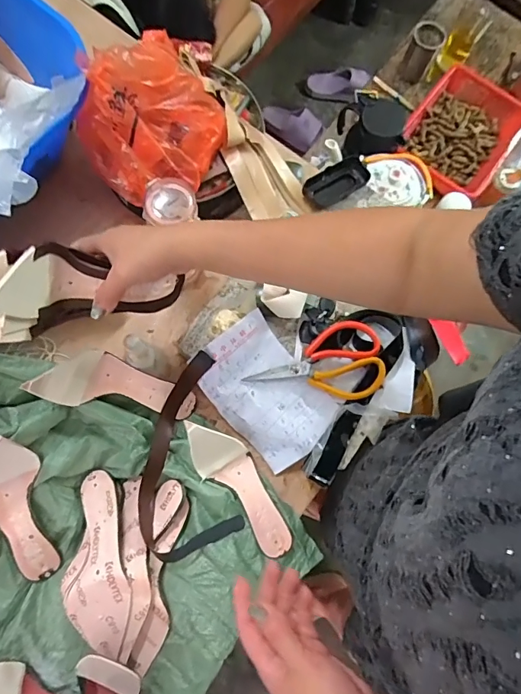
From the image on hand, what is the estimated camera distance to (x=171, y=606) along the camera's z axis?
0.539 m

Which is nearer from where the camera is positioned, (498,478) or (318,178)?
(498,478)

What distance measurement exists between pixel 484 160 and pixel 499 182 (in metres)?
0.083

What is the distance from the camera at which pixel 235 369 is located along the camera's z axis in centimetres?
60.9

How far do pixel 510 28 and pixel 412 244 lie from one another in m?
1.206

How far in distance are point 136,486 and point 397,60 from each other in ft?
3.936

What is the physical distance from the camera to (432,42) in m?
1.121

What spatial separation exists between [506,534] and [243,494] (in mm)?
439

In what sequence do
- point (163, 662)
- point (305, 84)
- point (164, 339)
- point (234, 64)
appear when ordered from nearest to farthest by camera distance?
1. point (163, 662)
2. point (164, 339)
3. point (234, 64)
4. point (305, 84)

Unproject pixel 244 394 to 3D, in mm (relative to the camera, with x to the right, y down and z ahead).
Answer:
(-24, 69, 610)

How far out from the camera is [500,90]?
111.4cm

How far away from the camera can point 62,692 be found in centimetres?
51.1

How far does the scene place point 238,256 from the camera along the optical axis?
0.415 m

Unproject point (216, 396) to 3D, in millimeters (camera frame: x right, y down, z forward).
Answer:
(-64, 72, 605)

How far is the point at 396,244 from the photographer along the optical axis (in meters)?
0.383

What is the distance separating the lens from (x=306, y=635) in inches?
15.13

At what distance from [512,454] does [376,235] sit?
0.229 m

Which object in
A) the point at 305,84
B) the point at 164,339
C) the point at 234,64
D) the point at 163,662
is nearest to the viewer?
the point at 163,662

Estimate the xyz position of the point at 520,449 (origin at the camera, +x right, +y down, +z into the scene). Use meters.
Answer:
(0.123, 0.050, 0.210)

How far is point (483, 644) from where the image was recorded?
21.2 cm

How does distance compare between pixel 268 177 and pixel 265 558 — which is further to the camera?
pixel 268 177

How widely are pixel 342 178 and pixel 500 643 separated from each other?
0.662 metres

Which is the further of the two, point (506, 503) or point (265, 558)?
point (265, 558)
